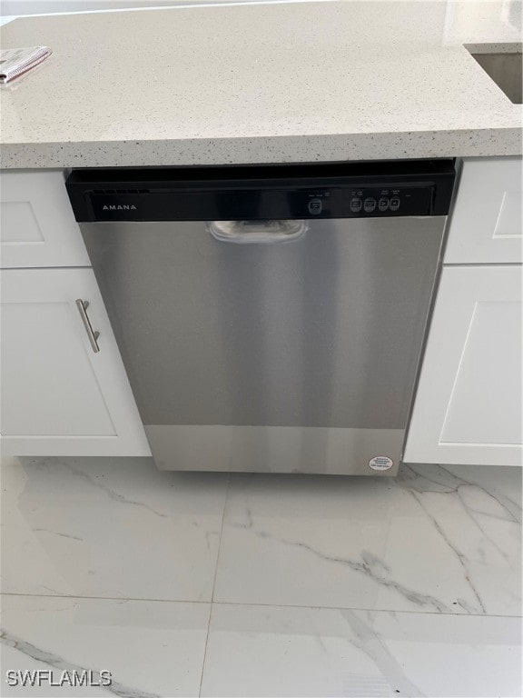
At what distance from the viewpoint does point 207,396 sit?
1.12 meters

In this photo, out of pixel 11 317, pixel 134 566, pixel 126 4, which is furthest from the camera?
pixel 126 4

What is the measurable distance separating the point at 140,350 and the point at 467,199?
2.19 ft

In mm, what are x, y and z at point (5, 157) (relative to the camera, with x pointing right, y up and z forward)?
(-410, 306, 819)

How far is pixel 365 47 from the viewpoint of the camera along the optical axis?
1.11 metres

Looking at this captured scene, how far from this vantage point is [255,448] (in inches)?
48.3

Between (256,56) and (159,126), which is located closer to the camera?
(159,126)

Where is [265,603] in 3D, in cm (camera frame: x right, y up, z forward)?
(1, -57, 116)

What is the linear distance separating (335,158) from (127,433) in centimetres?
82

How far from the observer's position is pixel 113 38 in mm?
1289

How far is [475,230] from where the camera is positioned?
855mm

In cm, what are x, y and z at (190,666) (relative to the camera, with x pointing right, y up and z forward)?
(-15, -66, 107)

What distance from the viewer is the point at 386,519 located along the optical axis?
1.29 metres

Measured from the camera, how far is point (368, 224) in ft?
2.75

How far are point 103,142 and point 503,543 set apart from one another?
1.22 m

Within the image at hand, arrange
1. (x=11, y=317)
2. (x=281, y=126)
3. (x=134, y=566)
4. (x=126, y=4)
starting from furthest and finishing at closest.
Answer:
(x=126, y=4) → (x=134, y=566) → (x=11, y=317) → (x=281, y=126)

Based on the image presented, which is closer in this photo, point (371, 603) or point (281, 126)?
point (281, 126)

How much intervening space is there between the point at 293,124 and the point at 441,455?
0.83m

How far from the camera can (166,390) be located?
3.65 ft

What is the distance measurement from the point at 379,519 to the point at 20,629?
0.88 meters

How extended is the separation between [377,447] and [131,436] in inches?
23.5

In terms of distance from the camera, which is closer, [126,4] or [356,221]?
[356,221]

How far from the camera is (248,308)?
3.16 ft
